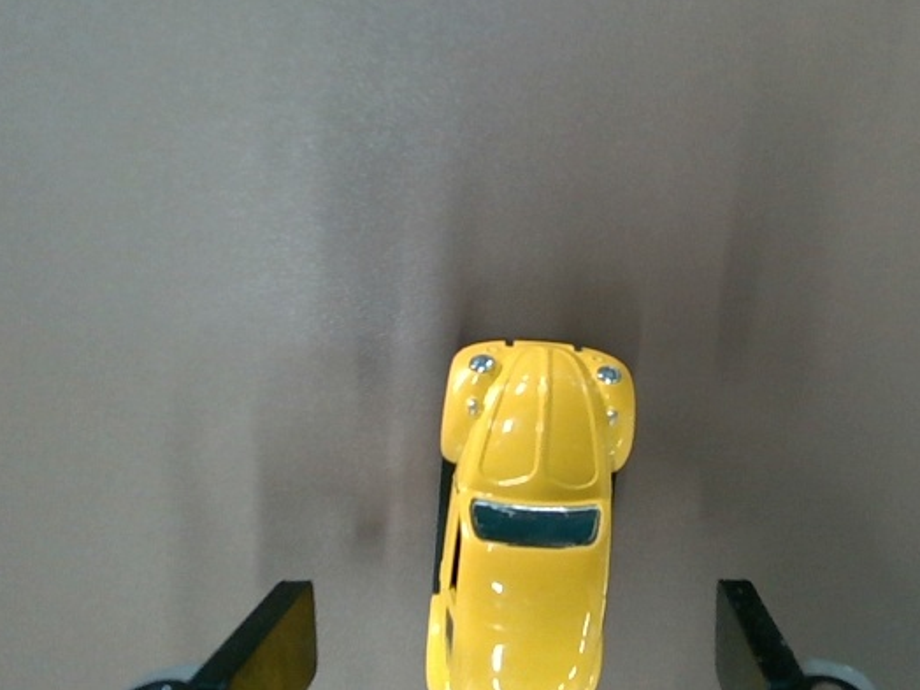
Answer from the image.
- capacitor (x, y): capacitor not found
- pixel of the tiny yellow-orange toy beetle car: [527, 546]
